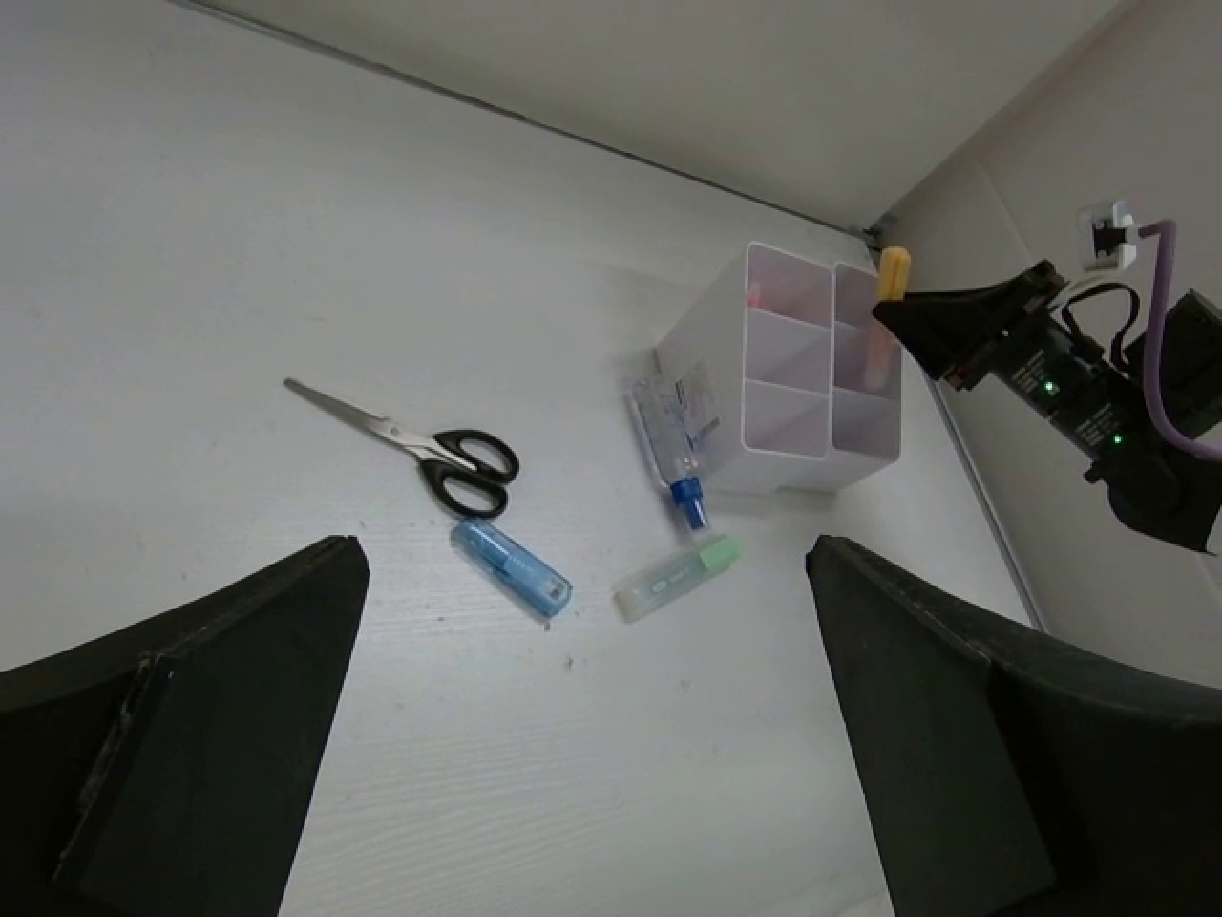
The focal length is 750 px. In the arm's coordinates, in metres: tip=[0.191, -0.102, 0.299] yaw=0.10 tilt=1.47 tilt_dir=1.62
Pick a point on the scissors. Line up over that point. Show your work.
Scissors: pixel (443, 459)
Where the gripper would land: (306, 783)
Error right in the picture: about 0.043 m
Error up in the picture: about 0.201 m
Picture right, in the arm's axes = (cos(yaw), sin(yaw)) = (cos(0.10), sin(0.10)) = (0.995, 0.100)
Picture up, in the arm's axes = (-sin(yaw), cos(yaw)) = (-0.100, 0.995)
Move = error right * picture right + error up * picture up = 0.043 * (0.995, 0.100) + 0.201 * (-0.100, 0.995) = (0.023, 0.204) m
New position = tip + move = (0.191, -0.102) + (0.023, 0.204) = (0.214, 0.102) m
Distance to move = sqrt(0.023^2 + 0.204^2) = 0.205 m
Lined up before moving (within 0.02 m)? 0.205 >= 0.02, so no
